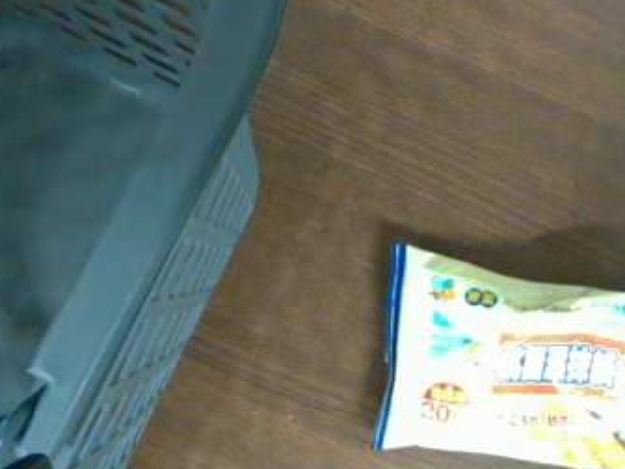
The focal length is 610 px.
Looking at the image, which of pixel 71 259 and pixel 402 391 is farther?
pixel 71 259

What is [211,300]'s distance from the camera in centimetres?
42.7

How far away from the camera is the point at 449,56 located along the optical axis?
432 mm

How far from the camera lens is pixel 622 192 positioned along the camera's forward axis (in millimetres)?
411

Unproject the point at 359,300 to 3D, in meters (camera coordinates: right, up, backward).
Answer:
(0.034, -0.046, -0.419)

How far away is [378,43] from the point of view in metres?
0.437

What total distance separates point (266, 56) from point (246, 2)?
0.042 feet

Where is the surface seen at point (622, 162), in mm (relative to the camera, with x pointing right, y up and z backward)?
(219, 51, -413)

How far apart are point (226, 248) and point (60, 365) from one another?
244mm

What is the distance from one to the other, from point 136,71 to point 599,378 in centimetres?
36.5

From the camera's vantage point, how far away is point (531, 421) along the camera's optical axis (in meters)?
0.378

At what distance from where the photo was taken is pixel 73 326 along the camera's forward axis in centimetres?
14.4

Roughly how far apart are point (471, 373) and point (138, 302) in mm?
286

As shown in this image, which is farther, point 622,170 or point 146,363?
point 622,170

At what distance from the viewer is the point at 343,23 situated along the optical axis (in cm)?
44.1

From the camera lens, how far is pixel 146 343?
25.4cm

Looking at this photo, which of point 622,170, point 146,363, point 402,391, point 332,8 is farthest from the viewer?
point 332,8

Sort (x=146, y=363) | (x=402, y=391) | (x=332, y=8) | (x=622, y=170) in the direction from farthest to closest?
(x=332, y=8) → (x=622, y=170) → (x=402, y=391) → (x=146, y=363)

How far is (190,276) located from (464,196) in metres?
0.213

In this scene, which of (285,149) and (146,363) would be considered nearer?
(146,363)

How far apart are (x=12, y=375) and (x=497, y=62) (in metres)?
0.394

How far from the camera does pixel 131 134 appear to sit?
16.44 inches

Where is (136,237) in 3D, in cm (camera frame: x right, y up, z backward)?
(-4.1, -0.1, -14.5)
